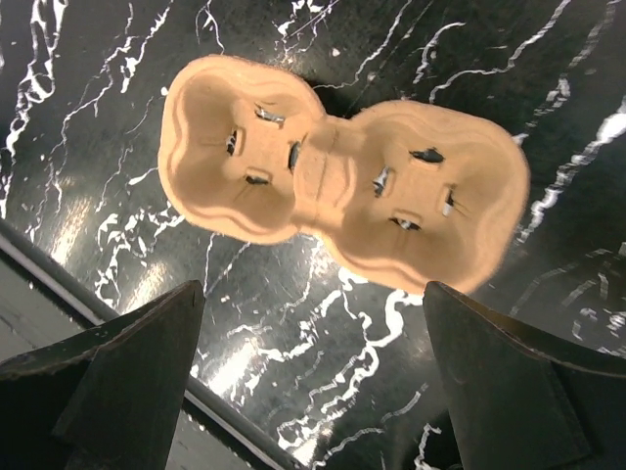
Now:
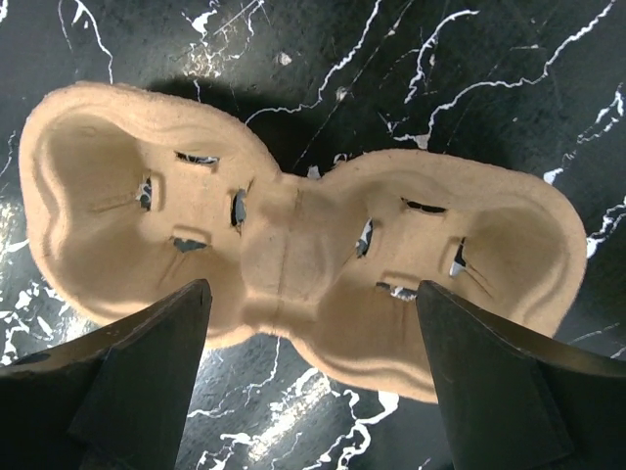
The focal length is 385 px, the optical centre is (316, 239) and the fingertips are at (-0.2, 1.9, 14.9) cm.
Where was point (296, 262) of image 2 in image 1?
[330, 176]
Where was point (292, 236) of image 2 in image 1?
[330, 157]
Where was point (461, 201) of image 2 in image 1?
[442, 137]
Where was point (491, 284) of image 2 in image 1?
[468, 209]
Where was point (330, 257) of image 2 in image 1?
[354, 174]
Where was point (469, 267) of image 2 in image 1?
[455, 204]
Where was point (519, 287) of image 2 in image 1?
[484, 205]
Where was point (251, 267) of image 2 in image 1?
[300, 180]
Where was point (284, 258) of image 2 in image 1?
[323, 173]
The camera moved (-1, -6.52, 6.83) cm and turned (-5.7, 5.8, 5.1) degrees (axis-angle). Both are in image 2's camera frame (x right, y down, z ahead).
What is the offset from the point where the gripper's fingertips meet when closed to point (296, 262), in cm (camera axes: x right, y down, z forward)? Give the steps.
In image 1: (330, 176)
Lens distortion: small
Without the rotation = (330, 176) rotated by (5.7, -5.8, -5.1) degrees = (283, 136)
Disparity in y = 136 − 262 = -126 px
Pixels from centre = 136 − 239 = -103 px
Depth = (focal length × move down − pixels from centre × move ahead) / disparity = (385 × (-6.52) − (-103) × 6.83) / (-126) = (-2510.2 − (-703.49)) / (-126) = -1806.71 / (-126) = 14.3 cm
Right of the camera = (x − centre x) × depth / focal length = (296 − 316) × 14.3 / 385 = -0.7 cm
Down from the camera = (y − centre y) × depth / focal length = (262 − 239) × 14.3 / 385 = 0.9 cm
From the fingertips = (right, down, depth) − fingertips = (-0.7, 0.9, 14.3) − (-0.2, 1.9, 14.9) = (-0.5, -1.0, -0.6) cm
If I closed now, would that point be between the fingertips? maybe
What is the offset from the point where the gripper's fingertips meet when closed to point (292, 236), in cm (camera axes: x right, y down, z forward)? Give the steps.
In image 1: (330, 157)
Lens distortion: small
Without the rotation = (330, 157) rotated by (5.7, -5.8, -5.1) degrees = (282, 117)
Disparity in y = 117 − 236 = -119 px
Pixels from centre = 117 − 239 = -122 px
Depth = (focal length × move down − pixels from centre × move ahead) / disparity = (385 × (-6.52) − (-122) × 6.83) / (-119) = (-2510.2 − (-833.26)) / (-119) = -1676.94 / (-119) = 14.1 cm
Right of the camera = (x − centre x) × depth / focal length = (292 − 316) × 14.1 / 385 = -0.9 cm
Down from the camera = (y − centre y) × depth / focal length = (236 − 239) × 14.1 / 385 = -0.1 cm
From the fingertips = (right, down, depth) − fingertips = (-0.9, -0.1, 14.1) − (-0.2, 1.9, 14.9) = (-0.7, -2.0, -0.8) cm
If I closed now, would that point be between the fingertips? no
